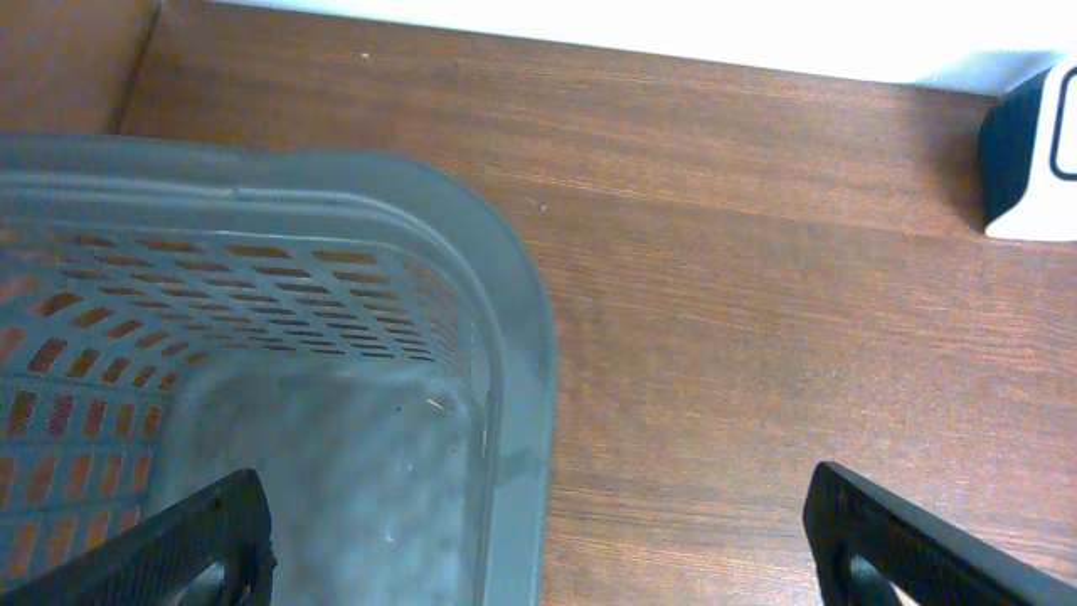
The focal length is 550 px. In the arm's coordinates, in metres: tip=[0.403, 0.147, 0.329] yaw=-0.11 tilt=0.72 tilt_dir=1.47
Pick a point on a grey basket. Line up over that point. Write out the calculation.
Grey basket: pixel (275, 308)
Where the gripper would land: (537, 480)
Error right in the image ≈ -0.150 m
Error up in the image ≈ 0.083 m
Image right, in the arm's axes = (cos(yaw), sin(yaw)) = (cos(-0.11), sin(-0.11)) = (0.994, -0.110)
Image up, in the arm's axes = (-sin(yaw), cos(yaw)) = (0.110, 0.994)
Move = error right * image right + error up * image up = -0.150 * (0.994, -0.110) + 0.083 * (0.110, 0.994) = (-0.140, 0.099) m
Target = tip + move = (0.403, 0.147) + (-0.140, 0.099) = (0.263, 0.246) m
Length of the move = sqrt((-0.140)^2 + 0.099^2) = 0.171 m
Already lined up (within 0.02 m)? 0.171 >= 0.02, so no
